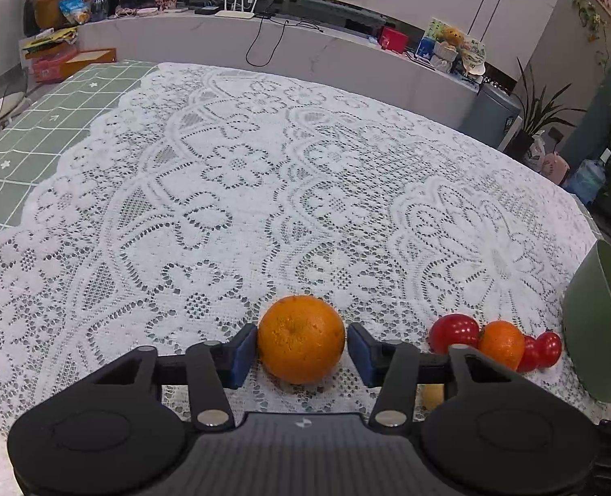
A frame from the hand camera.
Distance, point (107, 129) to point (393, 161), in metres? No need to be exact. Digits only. 0.33
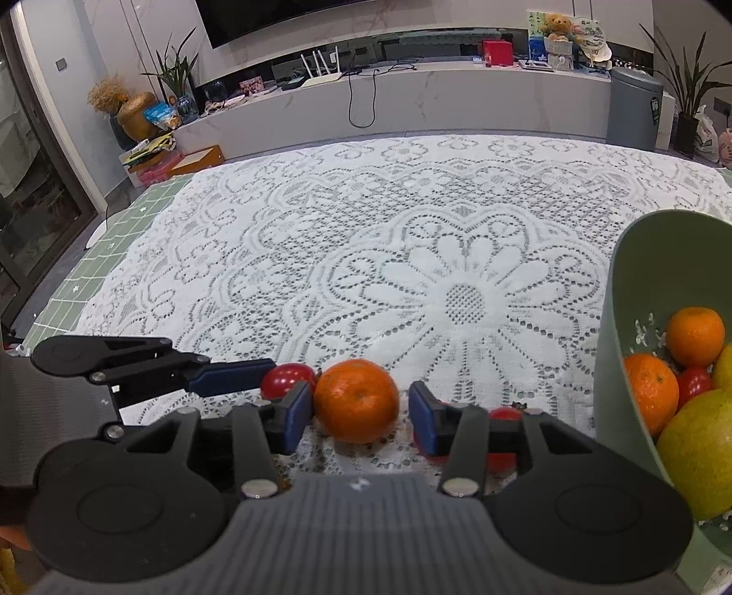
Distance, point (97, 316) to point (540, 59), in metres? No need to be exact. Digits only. 1.93
